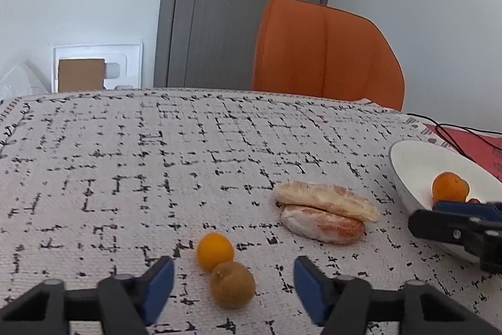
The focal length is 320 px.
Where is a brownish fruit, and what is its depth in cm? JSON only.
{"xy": [232, 285], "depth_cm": 17.5}
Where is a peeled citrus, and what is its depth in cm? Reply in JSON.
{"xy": [216, 249], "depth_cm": 19.8}
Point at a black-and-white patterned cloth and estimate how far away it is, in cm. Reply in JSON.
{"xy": [78, 189], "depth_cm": 24.1}
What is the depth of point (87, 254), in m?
0.191
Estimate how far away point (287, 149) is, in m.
0.350
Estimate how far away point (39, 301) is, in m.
0.078
